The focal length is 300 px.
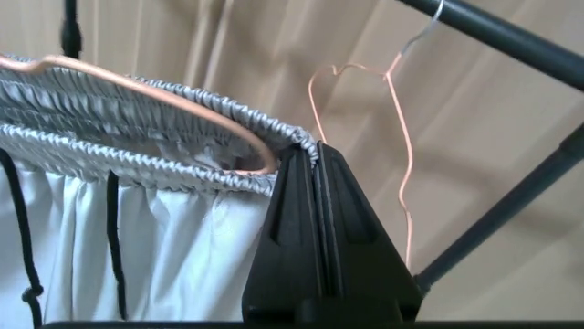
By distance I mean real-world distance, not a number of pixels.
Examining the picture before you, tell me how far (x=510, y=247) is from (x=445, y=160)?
8.28 inches

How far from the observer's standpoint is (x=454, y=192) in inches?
22.16

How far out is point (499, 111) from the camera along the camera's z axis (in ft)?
1.556

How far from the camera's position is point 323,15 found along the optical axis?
52.5 cm

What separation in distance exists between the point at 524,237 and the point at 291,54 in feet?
1.824

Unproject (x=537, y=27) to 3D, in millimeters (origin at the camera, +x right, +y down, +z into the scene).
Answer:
(337, -189, 400)

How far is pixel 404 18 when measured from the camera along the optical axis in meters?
0.466

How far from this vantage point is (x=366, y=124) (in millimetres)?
582

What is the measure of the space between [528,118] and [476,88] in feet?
0.296

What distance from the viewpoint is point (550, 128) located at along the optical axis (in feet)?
1.488

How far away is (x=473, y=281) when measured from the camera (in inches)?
24.28

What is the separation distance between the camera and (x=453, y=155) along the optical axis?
53.7cm

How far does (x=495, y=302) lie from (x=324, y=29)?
2.132 ft

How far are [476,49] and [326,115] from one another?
0.281 meters

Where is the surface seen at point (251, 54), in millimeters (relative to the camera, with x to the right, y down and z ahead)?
(-83, -236, 626)

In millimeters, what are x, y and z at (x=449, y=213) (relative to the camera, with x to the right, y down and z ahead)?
(313, 93, 584)

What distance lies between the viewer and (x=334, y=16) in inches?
20.36

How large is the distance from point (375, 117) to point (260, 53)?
270 mm
